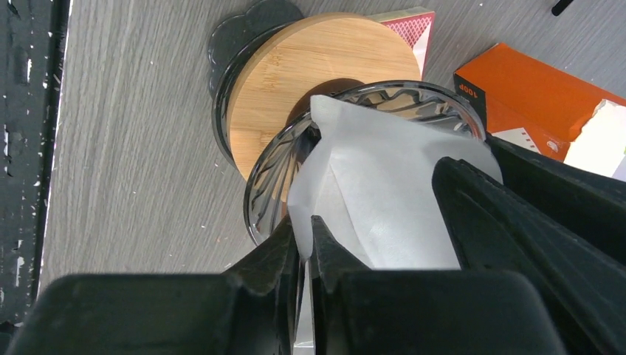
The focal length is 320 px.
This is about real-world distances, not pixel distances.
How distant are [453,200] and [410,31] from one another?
19.3 centimetres

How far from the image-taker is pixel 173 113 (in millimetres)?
244

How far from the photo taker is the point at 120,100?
0.733ft

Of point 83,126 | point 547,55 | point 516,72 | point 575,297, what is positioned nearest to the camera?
point 575,297

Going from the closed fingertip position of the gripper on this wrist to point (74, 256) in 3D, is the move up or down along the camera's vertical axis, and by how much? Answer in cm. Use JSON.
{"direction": "down", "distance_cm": 5.1}

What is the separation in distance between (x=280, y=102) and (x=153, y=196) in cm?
18.0

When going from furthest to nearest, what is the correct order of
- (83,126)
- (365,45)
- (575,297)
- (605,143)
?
(605,143), (83,126), (365,45), (575,297)

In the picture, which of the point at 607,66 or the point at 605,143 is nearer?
the point at 605,143

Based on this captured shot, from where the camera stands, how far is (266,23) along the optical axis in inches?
8.89

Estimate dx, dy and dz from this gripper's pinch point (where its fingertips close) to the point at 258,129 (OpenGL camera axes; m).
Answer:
(-0.024, 0.046, -0.020)

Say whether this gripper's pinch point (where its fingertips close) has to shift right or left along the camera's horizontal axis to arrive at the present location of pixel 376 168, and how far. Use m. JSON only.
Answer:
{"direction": "right", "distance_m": 0.032}

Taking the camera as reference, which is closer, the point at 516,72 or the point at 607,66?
the point at 516,72

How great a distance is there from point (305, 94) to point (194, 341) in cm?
14.8

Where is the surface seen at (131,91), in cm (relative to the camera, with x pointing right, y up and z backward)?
(-12.5, 6.3, -22.2)

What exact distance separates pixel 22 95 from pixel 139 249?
16.8 centimetres

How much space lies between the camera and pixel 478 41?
310 millimetres

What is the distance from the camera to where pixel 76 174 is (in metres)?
0.24

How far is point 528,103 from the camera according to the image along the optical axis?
0.858 ft

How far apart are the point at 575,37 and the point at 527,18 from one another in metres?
0.09

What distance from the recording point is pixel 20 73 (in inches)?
7.58

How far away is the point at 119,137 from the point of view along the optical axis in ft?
0.78

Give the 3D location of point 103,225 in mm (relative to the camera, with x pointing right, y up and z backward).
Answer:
(-183, -39, -282)

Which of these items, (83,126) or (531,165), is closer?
(531,165)

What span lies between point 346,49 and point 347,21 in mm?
13

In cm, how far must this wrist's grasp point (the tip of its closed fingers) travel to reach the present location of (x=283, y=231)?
3.5

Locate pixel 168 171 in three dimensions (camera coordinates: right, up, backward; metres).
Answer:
(-0.120, 0.009, -0.273)

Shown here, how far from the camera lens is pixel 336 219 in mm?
145
